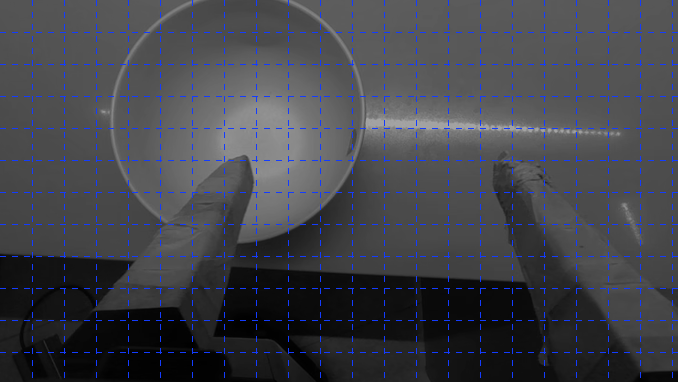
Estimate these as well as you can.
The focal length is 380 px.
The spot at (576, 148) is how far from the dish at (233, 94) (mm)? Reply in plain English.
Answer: The distance is about 205 mm.
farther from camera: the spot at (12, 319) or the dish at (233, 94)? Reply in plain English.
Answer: The spot at (12, 319), it's more distant.
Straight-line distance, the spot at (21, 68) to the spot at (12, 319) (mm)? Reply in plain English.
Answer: 1328 mm or so.
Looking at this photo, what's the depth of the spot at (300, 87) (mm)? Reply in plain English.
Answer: It's roughly 211 mm from the lens.
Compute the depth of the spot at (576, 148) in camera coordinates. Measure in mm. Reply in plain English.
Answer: The spot at (576, 148) sits about 224 mm away.
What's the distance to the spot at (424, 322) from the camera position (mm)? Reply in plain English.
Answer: Roughly 1076 mm.
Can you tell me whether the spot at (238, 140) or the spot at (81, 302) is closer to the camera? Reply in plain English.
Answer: the spot at (238, 140)
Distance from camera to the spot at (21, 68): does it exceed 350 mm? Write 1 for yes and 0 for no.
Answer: 0
